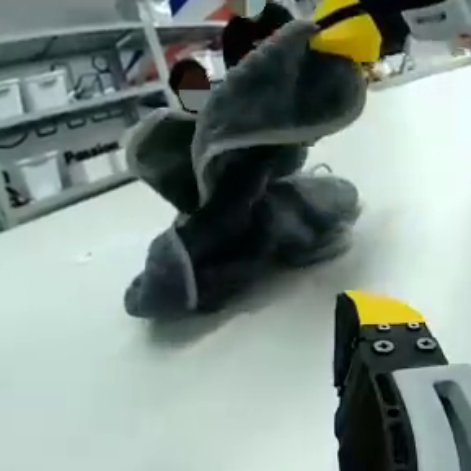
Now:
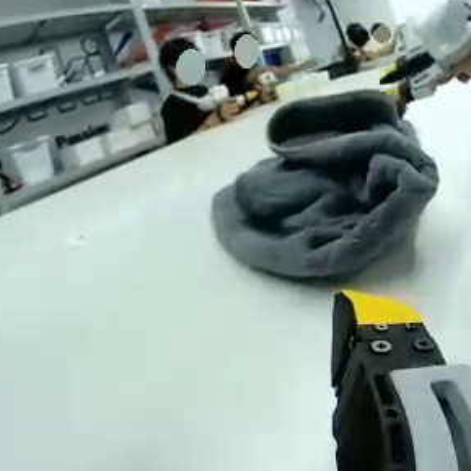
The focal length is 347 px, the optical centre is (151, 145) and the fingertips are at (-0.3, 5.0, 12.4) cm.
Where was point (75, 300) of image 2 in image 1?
[82, 315]
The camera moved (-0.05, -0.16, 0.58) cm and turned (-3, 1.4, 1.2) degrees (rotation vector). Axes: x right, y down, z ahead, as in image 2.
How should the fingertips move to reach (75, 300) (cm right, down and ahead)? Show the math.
Match in image 1: (82, 315)
Lens distortion: too large to triangulate
Depth ≈ 28.8 cm
Right of the camera ≈ -6.9 cm
Down from the camera ≈ 14.1 cm
Offset = (right, down, depth) - fingertips = (-6.9, 14.1, 28.8) - (-0.3, 5.0, 12.4) = (-6.6, 9.1, 16.4) cm
Is that point where the fingertips would close? no
